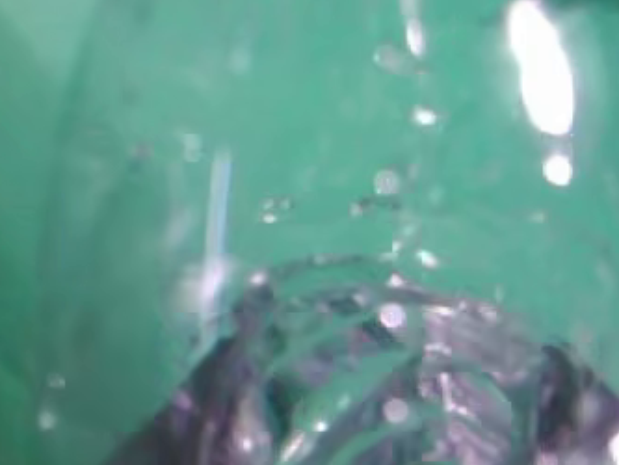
Roughly how far is the spot at pixel 15,82 from the spot at pixel 0,402 in the actual scene (inches)? Round it.
5 inches
Give the depth of the spot at pixel 4,127 relative to the camera. [inches] Round it.
15 inches
Which is further into the scene, the spot at pixel 0,402 or the spot at pixel 26,4?
the spot at pixel 26,4
